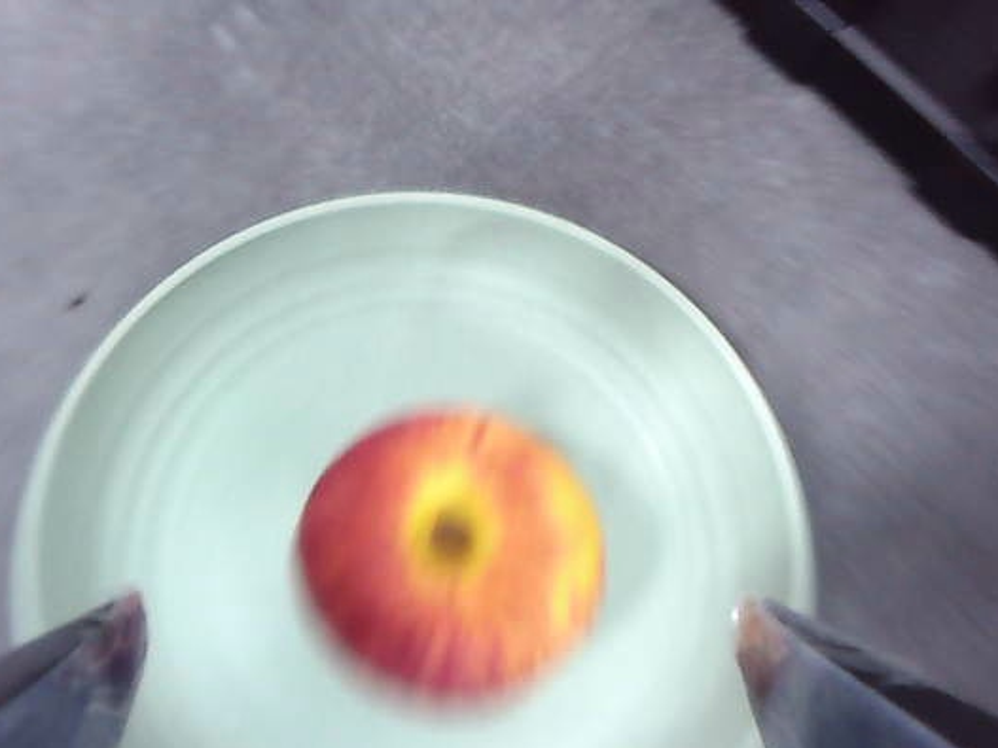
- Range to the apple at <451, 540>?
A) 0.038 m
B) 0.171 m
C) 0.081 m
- B
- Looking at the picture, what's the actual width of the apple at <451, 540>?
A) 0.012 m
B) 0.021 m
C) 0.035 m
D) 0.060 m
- D
